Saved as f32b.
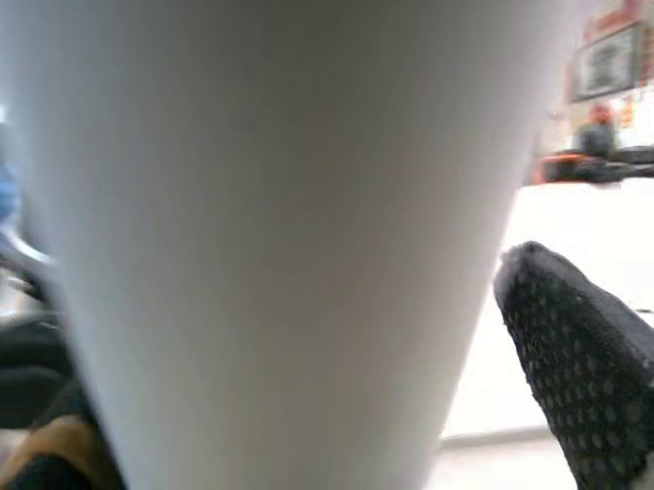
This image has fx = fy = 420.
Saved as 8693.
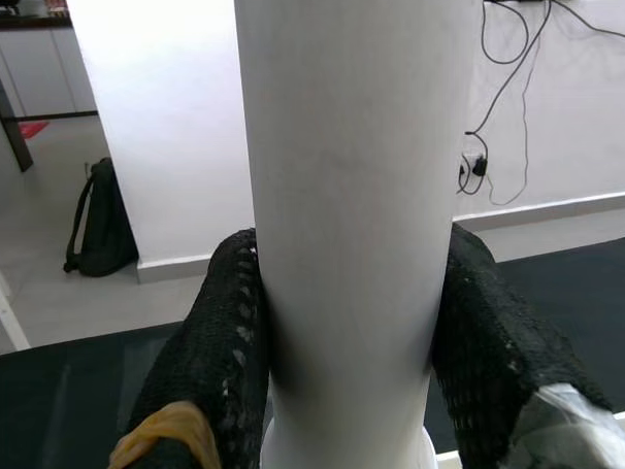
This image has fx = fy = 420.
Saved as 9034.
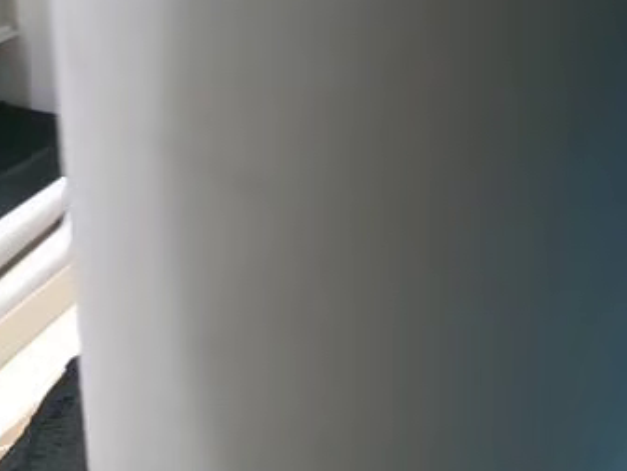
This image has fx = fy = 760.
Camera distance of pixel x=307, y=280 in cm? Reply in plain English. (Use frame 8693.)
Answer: Pixel x=307, y=280 appears at a camera distance of 6.6cm.
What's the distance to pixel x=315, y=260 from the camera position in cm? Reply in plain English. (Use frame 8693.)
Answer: From the lens, pixel x=315, y=260 is about 6.4cm away.
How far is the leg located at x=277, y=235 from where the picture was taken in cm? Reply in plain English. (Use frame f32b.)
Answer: The camera is separated from the leg located at x=277, y=235 by 5.6cm.
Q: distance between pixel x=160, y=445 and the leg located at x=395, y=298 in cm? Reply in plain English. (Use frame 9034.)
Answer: Pixel x=160, y=445 and the leg located at x=395, y=298 are 2.1cm apart.
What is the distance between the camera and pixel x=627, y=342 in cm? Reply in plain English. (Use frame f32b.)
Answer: Judging by eye, pixel x=627, y=342 is 6.2cm from the camera.
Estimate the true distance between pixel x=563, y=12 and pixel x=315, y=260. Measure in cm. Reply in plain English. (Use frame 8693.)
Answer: The straight-line distance between pixel x=563, y=12 and pixel x=315, y=260 is 152.9cm.
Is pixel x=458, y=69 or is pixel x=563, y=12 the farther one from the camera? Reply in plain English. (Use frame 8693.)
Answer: Of pixel x=458, y=69 and pixel x=563, y=12, the more remote from the camera is pixel x=563, y=12.
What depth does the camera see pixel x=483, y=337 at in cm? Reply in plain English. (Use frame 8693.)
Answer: Pixel x=483, y=337 lies at roughly 6.3cm from the camera.
